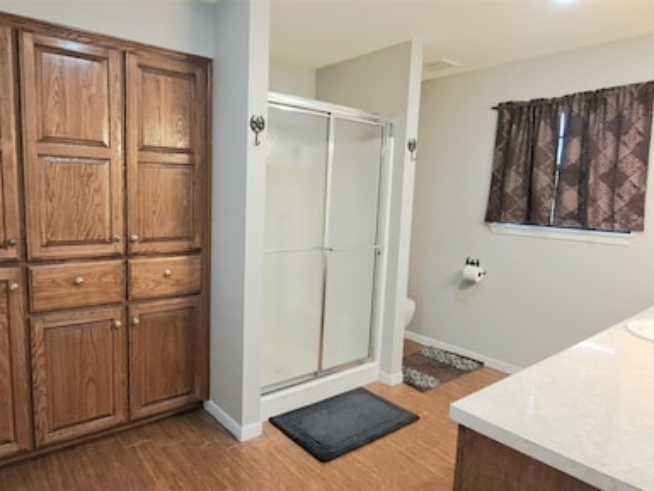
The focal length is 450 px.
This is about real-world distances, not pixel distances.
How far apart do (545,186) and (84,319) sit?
3123 millimetres

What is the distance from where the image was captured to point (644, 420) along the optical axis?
4.20ft

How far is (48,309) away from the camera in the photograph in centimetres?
199

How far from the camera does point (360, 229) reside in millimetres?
3209

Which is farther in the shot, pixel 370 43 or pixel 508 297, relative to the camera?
pixel 508 297

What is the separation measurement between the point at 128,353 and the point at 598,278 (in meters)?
3.02

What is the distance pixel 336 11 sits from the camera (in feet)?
8.33

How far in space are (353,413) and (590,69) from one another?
271 cm

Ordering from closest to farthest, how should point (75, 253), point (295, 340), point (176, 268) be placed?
point (75, 253), point (176, 268), point (295, 340)

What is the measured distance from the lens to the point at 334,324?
3172 mm

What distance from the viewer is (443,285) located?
3998 millimetres

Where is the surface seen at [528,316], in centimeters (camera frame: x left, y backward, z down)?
(-147, -355, 53)

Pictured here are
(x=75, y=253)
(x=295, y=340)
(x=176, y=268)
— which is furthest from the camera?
(x=295, y=340)

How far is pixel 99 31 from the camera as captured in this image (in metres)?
2.00

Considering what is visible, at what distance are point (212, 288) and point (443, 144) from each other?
7.94 ft

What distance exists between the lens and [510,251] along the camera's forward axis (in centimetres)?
361

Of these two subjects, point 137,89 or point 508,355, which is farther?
point 508,355

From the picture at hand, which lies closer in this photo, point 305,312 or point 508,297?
point 305,312

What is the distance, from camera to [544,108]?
11.0 ft

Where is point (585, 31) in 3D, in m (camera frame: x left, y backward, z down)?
(-1.52, -2.92, -1.29)

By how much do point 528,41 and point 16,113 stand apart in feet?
9.89

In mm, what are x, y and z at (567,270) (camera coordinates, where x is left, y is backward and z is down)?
(-1645, -3362, 173)

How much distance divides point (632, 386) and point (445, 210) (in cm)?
257
